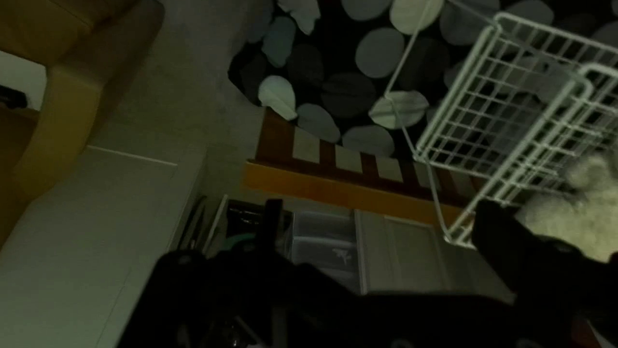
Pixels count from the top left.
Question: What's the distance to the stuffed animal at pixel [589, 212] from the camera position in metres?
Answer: 0.33 m

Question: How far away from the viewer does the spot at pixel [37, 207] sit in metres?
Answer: 1.31 m

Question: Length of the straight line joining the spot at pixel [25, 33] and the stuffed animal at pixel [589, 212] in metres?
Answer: 1.36 m

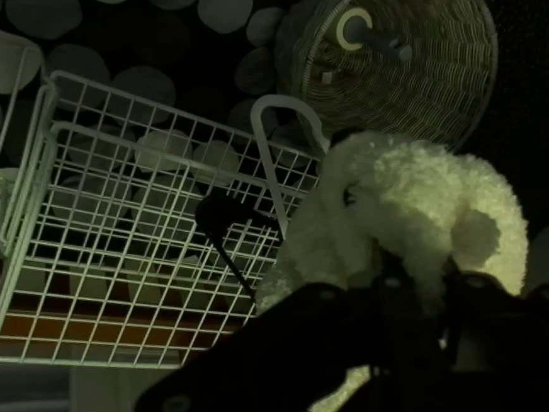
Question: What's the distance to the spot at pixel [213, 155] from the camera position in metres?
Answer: 0.81 m

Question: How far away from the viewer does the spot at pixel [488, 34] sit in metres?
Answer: 0.63 m

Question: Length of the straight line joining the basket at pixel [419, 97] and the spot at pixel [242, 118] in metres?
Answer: 0.29 m

